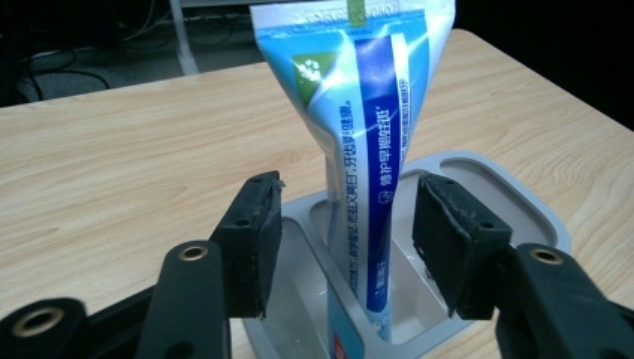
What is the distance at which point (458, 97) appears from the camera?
0.42 m

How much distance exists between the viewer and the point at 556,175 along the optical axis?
0.34 metres

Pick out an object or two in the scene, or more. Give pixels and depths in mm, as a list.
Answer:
- grey plastic holder (524,202): 165 mm

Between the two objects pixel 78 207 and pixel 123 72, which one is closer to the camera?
pixel 78 207

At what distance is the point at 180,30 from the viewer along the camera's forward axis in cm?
141.7

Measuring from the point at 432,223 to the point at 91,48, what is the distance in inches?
76.85

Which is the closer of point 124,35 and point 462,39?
point 462,39

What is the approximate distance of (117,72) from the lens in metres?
1.46

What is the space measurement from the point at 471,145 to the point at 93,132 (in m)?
0.40

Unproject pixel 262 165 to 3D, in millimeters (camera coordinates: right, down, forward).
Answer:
(-53, -14, 313)

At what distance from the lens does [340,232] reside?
121 millimetres

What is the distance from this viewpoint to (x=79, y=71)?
1433 millimetres

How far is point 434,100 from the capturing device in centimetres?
40.7

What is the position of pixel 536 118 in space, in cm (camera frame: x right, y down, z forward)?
(27.7, -7.7, 40.8)

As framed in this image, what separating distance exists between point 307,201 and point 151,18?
1886mm

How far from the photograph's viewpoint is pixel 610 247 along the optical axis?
28.8cm

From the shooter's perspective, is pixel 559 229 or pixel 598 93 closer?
pixel 559 229

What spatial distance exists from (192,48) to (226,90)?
1.47m
